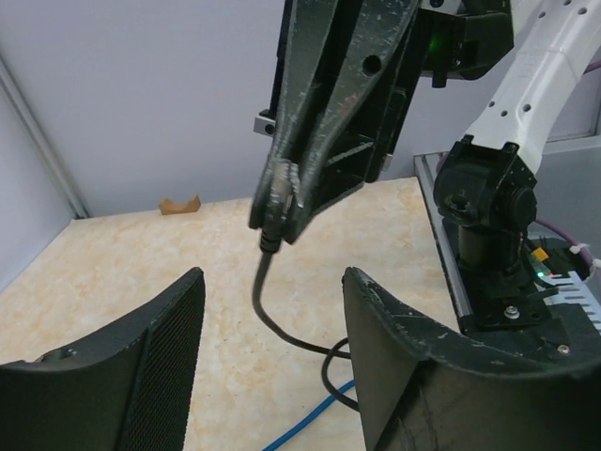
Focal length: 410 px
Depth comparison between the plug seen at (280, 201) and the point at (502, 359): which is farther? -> That's the plug seen at (280, 201).
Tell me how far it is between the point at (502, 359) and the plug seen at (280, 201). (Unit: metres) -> Around 0.101 metres.
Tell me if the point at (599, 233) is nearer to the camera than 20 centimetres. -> no
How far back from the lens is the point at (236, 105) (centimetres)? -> I'd say 71.4 centimetres.
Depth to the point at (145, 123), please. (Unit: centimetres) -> Its depth is about 75.4 centimetres.
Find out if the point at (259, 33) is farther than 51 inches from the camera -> no
